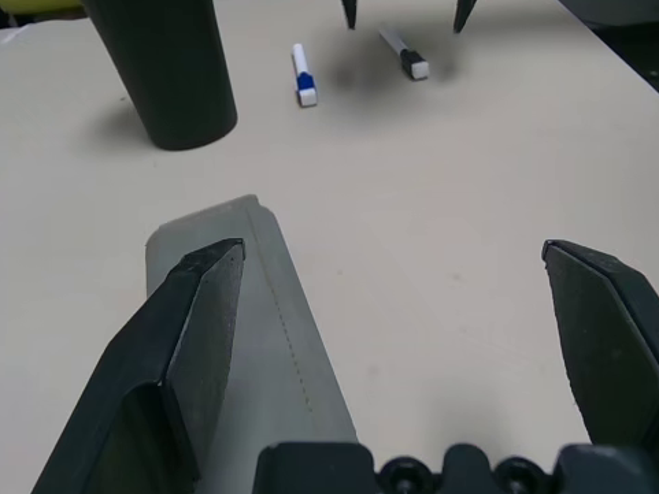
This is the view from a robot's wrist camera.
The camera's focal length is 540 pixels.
[request] Would you say point column 218, row 479 or point column 371, row 238 is farther from the camera?
[reply] point column 371, row 238
[request] Please tell me whether point column 439, row 201 or point column 239, row 257 is farther from the camera.
[reply] point column 439, row 201
[request] Estimate depth: point column 303, row 430. Report lengths in centimeters. Number only.
[reply] 15.4
